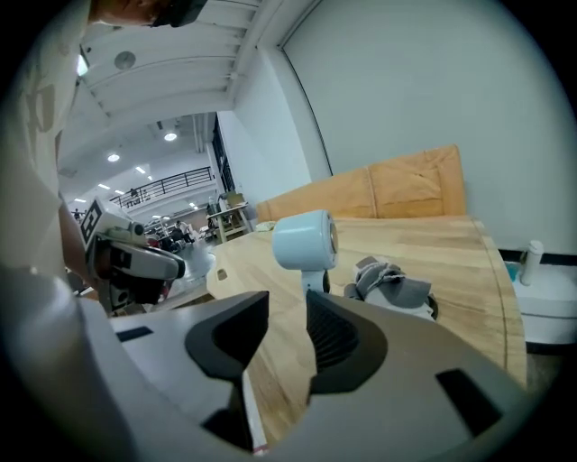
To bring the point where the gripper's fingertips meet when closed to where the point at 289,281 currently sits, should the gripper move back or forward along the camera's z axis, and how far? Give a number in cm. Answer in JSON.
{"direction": "forward", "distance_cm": 22.6}

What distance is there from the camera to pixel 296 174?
1.12 meters

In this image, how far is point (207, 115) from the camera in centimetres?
371.8

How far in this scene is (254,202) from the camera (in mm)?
2209

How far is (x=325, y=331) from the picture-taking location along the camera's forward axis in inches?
3.01

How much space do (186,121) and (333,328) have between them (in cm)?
689.6

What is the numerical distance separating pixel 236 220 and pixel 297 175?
1.93 meters

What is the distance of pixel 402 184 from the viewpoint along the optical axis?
0.48 metres

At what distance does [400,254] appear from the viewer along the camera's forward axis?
0.908ft

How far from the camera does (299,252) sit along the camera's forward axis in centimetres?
11.9

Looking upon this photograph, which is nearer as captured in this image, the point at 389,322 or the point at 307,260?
the point at 389,322

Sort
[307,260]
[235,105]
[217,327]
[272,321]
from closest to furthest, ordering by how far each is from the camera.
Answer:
[217,327]
[307,260]
[272,321]
[235,105]

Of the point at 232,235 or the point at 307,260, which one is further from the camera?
the point at 232,235

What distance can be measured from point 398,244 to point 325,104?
114.6cm

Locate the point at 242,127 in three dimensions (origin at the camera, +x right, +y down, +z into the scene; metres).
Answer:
(-0.642, -1.453, 1.692)

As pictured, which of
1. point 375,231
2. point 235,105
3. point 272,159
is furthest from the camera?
point 235,105

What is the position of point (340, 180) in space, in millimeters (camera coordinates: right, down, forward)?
(316, -274, 748)

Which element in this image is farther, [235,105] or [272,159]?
[235,105]

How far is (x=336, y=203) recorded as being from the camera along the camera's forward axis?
0.82 meters

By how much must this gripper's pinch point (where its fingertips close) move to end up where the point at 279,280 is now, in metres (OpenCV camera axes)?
(-0.011, 0.091, 0.244)

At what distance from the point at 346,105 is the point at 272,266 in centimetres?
112.1

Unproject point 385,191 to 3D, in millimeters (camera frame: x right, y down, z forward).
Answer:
(471, -166, 556)

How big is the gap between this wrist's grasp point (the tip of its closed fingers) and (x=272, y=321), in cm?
16.3

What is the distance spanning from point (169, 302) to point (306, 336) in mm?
2038

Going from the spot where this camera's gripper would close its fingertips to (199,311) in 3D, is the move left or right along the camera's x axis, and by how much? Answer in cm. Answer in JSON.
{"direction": "left", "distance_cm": 3.6}

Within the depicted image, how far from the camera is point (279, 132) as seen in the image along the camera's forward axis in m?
1.09

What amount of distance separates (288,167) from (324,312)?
4.071 ft
